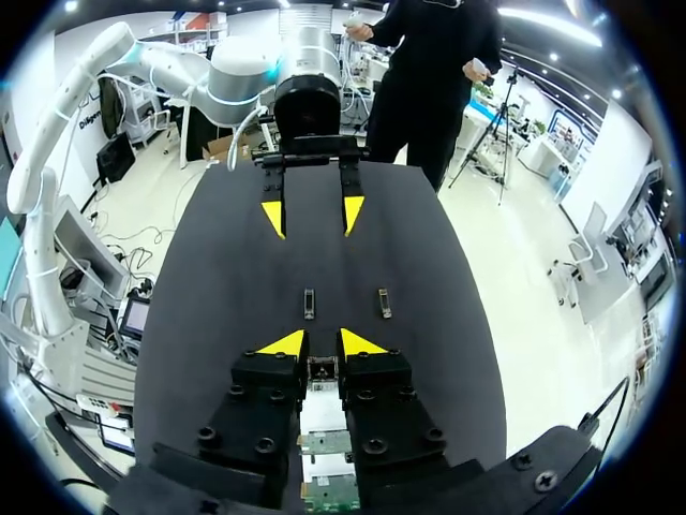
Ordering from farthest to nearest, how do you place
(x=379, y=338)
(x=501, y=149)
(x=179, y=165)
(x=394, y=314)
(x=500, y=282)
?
(x=501, y=149)
(x=179, y=165)
(x=500, y=282)
(x=394, y=314)
(x=379, y=338)

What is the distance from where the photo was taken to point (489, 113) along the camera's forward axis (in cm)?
171.6

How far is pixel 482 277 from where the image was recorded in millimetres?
1369

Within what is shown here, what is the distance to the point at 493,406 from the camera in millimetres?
255

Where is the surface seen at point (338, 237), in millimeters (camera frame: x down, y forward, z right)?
(-28, 462, 15)

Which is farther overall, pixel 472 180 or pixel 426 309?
pixel 472 180

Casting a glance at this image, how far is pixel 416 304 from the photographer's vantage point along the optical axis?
0.382m

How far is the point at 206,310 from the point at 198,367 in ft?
0.343

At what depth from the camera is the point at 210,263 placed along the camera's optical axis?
16.00 inches

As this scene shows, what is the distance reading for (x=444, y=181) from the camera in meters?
2.025

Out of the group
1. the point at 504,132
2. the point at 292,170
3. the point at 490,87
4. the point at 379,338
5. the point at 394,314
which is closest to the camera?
the point at 379,338

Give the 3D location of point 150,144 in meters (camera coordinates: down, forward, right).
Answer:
(-1.651, 2.371, -2.784)

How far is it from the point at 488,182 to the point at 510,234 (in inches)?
33.25

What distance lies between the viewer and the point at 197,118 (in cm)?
165.2

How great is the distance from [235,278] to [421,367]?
362mm

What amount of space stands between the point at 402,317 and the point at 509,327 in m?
1.396

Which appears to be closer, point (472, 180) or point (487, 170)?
point (472, 180)

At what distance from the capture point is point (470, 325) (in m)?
0.355

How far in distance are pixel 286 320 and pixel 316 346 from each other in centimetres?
6.5

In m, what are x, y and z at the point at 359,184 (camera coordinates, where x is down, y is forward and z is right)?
(-0.070, 0.227, 0.030)

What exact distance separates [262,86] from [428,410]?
1.857ft

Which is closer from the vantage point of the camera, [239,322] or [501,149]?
[239,322]

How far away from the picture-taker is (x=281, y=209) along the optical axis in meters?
0.225
